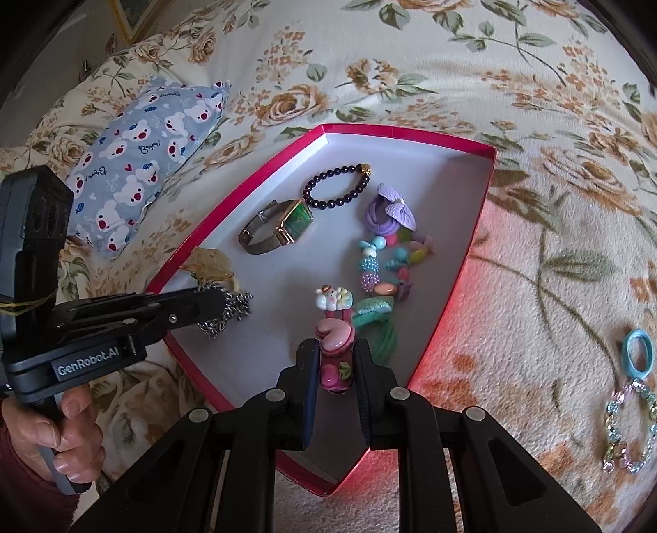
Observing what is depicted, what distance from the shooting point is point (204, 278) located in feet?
0.589

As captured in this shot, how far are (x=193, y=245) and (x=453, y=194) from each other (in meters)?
0.237

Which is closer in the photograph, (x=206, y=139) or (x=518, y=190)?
(x=518, y=190)

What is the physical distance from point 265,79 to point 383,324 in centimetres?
59.3

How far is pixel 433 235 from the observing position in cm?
17.0

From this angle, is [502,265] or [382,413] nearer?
[382,413]

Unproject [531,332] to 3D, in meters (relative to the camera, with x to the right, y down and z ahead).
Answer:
(0.113, 0.029, 0.109)

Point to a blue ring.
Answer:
(637, 353)

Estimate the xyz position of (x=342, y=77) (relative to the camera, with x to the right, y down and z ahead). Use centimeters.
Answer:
(1.8, -39.9, 37.5)

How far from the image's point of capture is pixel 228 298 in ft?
0.533

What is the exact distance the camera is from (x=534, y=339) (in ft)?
0.348

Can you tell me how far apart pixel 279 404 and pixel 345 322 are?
0.060m

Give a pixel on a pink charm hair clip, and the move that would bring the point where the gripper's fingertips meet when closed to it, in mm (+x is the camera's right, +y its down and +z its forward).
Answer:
[335,349], offset (0, -4, -13)

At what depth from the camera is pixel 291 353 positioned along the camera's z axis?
0.485 ft

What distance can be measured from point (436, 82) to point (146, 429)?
2.097 ft

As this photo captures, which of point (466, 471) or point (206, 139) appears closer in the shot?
point (466, 471)

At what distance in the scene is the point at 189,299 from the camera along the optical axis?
13.3 centimetres

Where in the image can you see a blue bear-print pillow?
(140,164)

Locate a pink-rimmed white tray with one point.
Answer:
[481, 191]

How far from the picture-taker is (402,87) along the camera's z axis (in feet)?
1.162

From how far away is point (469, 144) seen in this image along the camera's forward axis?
194mm

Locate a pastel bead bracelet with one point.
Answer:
[628, 431]
